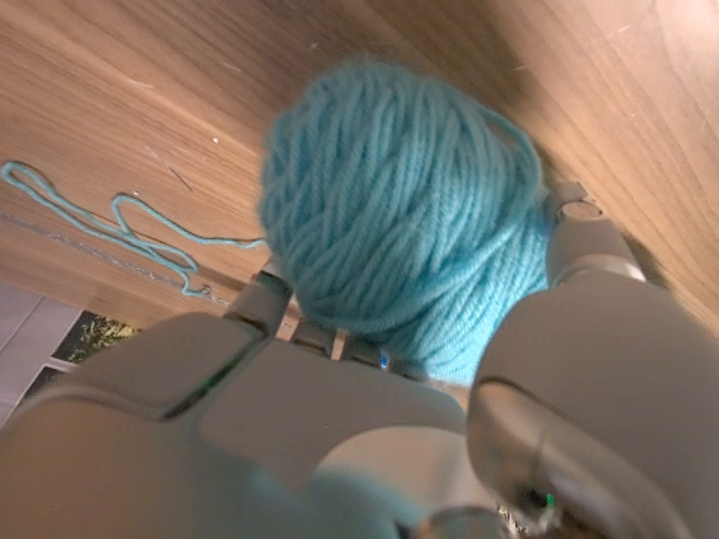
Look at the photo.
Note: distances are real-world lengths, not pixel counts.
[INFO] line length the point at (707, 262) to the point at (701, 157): 9 centimeters
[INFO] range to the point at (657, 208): 17 centimeters
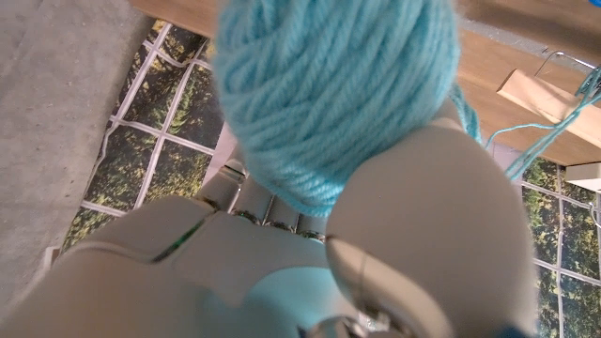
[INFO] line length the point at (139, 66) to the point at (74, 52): 11 centimeters
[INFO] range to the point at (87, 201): 49 centimeters
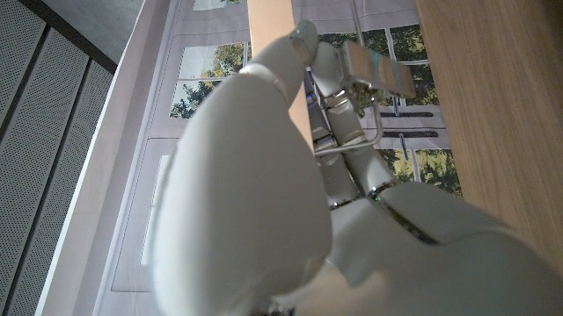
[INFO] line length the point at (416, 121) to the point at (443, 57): 14 centimeters
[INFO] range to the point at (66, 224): 46 centimeters
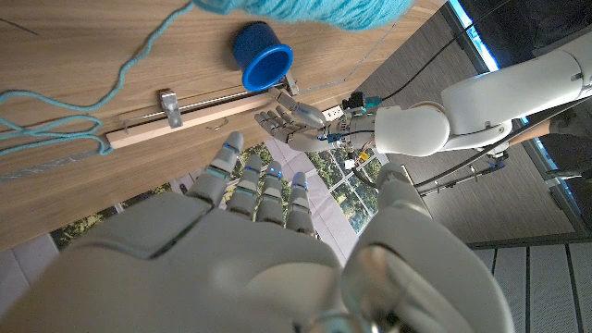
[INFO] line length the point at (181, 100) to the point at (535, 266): 226 centimeters
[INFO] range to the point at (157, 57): 23 centimeters
